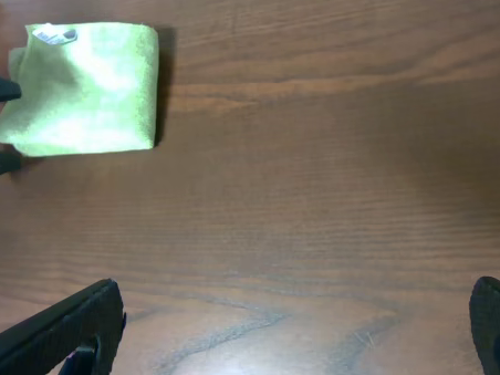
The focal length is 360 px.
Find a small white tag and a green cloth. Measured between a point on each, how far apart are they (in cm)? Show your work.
Small white tag: at (54, 35), depth ≈ 34.6 cm
Green cloth: at (84, 111), depth ≈ 33.0 cm
Offset in the image plane ≈ 8.6 cm
Depth offset = 34.6 − 33.0 = 1.6 cm
Straight-line distance = √(offset in the image plane² + depth offset²) = √(8.6² + 1.6²) = 8.7 cm
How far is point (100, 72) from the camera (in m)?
0.340
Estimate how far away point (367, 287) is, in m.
0.261
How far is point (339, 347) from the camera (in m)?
0.254
